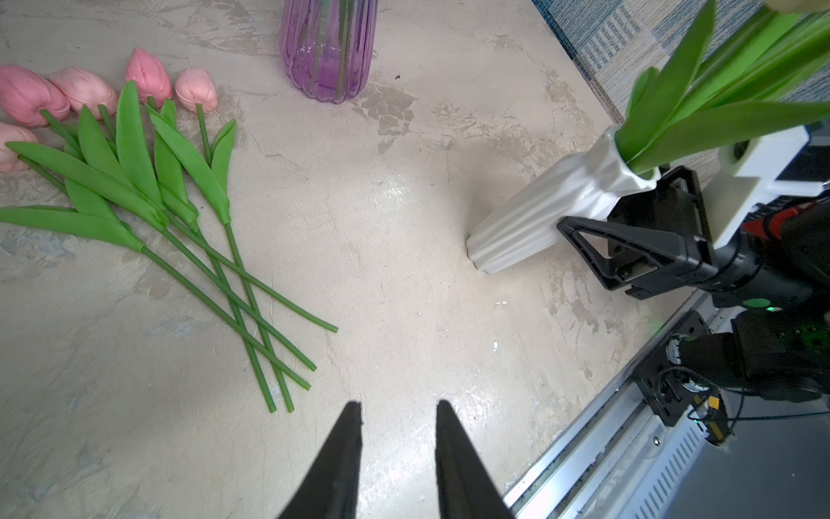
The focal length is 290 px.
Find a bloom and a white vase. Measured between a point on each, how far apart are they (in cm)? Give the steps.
Bloom: pixel (145, 69), depth ≈ 26.6 cm
White vase: pixel (583, 184), depth ≈ 22.1 cm
Difference in the image plane ≈ 38.9 cm
Depth difference = 26.6 − 22.1 = 4.5 cm
Straight-line distance = √(difference in the image plane² + depth difference²) = √(38.9² + 4.5²) = 39.2 cm
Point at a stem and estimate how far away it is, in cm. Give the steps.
Position in the image: (148, 253)
Opposite edges: (143, 248), (309, 388)
Size in the image = √((309 − 143)² + (388 − 248)²) = 217 px
Actual size ≈ 17.5 cm
Distance from the camera = focal length × actual size ÷ size in the image = 290 × 17.5 ÷ 217 = 23.4 cm
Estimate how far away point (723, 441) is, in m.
0.397
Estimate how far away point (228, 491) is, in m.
0.212
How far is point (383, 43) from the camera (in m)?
0.444
